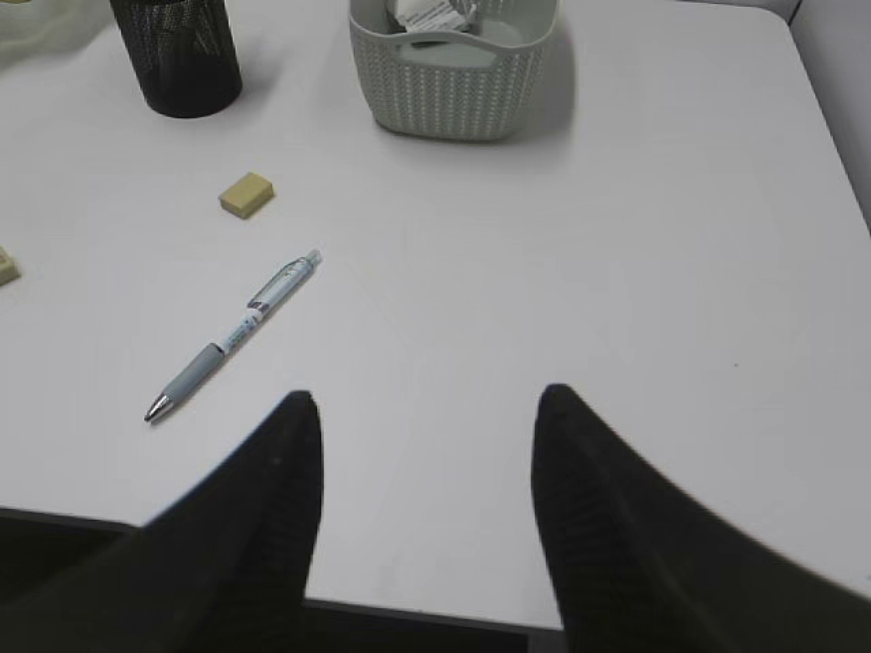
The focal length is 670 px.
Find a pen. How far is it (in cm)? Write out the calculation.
Location: (233, 336)
Opposite edges: (148, 422), (317, 251)
Size in pixels = √((317 - 148)² + (422 - 251)²) = 240 px
Real size ≈ 14.7 cm
Distance = focal length · real size / size in pixels = 670 · 14.7 / 240 = 41.0 cm
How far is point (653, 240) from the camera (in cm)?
46.1
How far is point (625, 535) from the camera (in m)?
0.07
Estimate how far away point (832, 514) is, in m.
0.35
